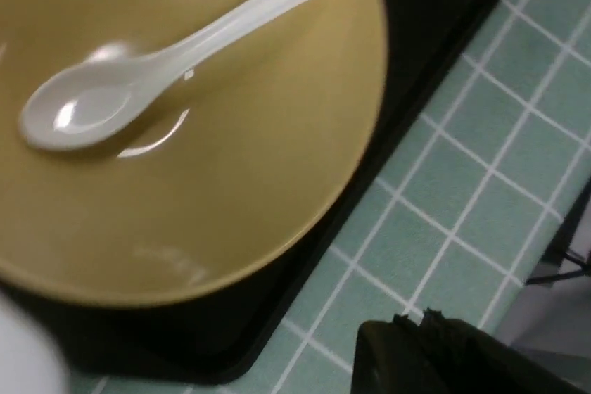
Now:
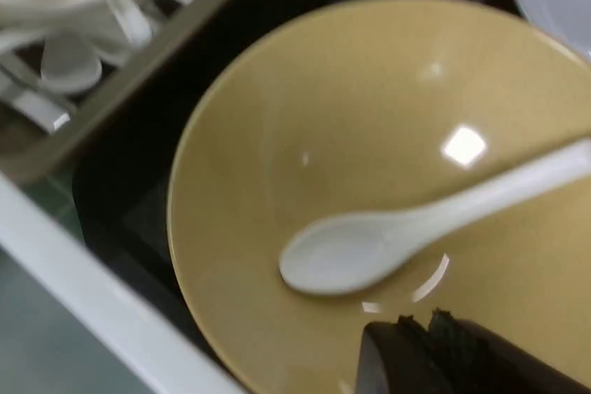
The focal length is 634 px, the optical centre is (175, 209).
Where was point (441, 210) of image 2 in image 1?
[184, 47]
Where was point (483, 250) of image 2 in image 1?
[229, 89]
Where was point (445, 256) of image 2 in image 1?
[194, 99]
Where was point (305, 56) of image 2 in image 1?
out of view
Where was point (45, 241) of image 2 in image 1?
out of view
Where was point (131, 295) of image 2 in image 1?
out of view
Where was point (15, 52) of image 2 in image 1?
out of view
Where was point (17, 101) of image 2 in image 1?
out of view
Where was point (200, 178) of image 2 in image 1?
out of view
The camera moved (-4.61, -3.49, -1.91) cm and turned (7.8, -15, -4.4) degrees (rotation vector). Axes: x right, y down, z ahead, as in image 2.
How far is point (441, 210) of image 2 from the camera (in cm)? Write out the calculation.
Match in image 1: (184, 47)
Lens distortion: small
Corrected for the turn = (184, 47) rotated by (-7.8, 15, 4.4) degrees = (362, 140)
Disparity in x = 362 - 441 = -79 px
Pixels from centre = 362 - 175 = 187 px
Depth = (focal length * move right - pixels from centre * move ahead) / disparity = (634 * (-4.61) - 187 * (-1.91)) / (-79) = (-2922.74 - (-357.17)) / (-79) = -2565.57 / (-79) = 32.5 cm
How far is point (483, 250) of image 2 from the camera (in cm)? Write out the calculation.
Match in image 1: (229, 89)
Lens distortion: small
Corrected for the turn = (229, 89) rotated by (-7.8, 15, 4.4) degrees = (408, 184)
Disparity in x = 408 - 483 = -75 px
Pixels from centre = 408 - 175 = 233 px
Depth = (focal length * move right - pixels from centre * move ahead) / disparity = (634 * (-4.61) - 233 * (-1.91)) / (-75) = (-2922.74 - (-445.03)) / (-75) = -2477.71 / (-75) = 33.0 cm
